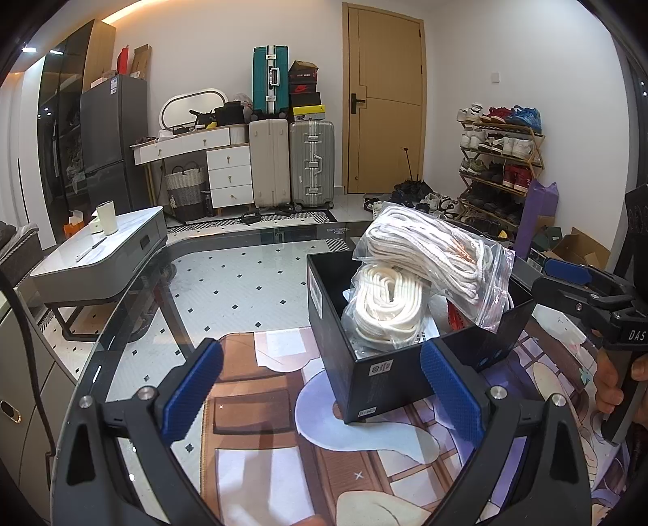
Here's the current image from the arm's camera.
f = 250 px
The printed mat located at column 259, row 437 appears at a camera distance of 0.137 m.
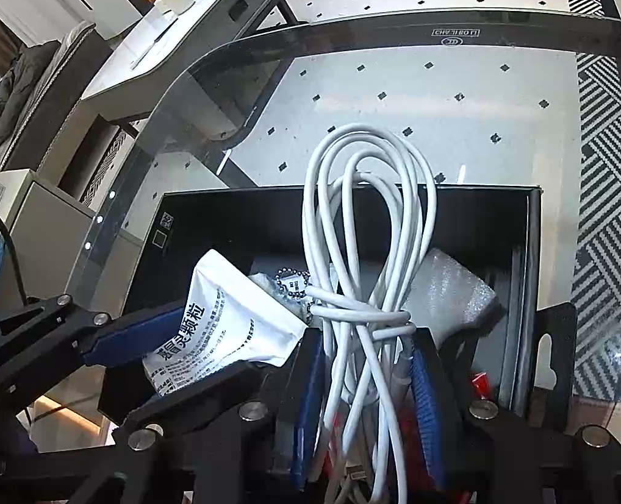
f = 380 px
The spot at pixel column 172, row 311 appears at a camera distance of 0.152 m.
